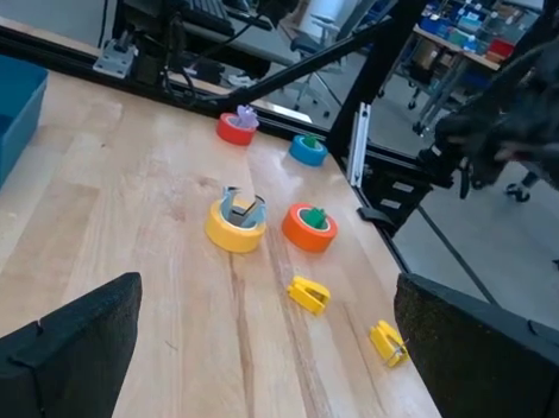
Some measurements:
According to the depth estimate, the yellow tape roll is 0.391 metres from the camera.
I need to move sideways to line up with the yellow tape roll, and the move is 0.002 metres to the left.
